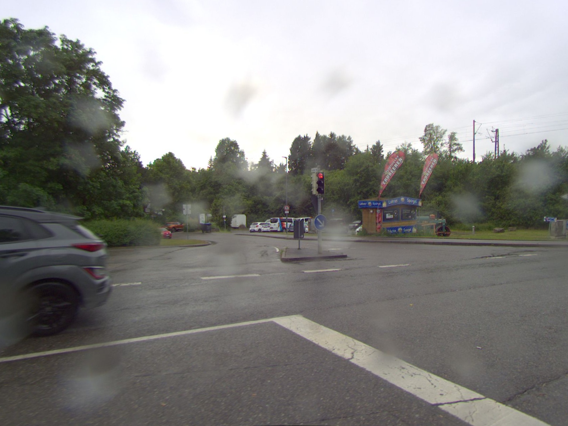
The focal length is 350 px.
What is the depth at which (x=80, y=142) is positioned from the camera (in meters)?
22.3

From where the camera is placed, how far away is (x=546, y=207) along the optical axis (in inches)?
1537

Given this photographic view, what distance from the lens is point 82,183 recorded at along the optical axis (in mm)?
21587

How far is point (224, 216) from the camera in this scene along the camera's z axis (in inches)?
2362

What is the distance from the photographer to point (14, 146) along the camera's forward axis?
60.7 feet

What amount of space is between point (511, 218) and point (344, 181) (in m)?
26.8

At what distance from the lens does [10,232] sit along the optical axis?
4.16m

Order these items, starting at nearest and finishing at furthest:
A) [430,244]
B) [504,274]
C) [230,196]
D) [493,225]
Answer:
[504,274] < [430,244] < [493,225] < [230,196]

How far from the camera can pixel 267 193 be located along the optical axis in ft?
246

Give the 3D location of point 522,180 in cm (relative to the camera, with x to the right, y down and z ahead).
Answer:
(3052, -403, 4380)

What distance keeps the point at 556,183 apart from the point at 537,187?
7.97 feet

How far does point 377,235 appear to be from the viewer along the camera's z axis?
2252 centimetres

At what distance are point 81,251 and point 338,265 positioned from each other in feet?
23.5

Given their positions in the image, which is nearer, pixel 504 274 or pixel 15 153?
pixel 504 274

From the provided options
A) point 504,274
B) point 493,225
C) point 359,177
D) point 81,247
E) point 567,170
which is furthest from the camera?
point 359,177

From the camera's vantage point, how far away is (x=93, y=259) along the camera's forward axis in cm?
461

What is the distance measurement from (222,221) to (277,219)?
1846 centimetres

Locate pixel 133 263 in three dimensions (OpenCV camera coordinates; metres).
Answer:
(-2.05, 0.67, 4.83)

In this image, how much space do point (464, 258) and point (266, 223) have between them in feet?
114

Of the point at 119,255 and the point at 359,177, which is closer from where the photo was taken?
the point at 119,255

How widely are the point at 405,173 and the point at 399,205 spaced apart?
2651 centimetres

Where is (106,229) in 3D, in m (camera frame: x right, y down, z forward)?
(-2.37, 0.21, 4.76)
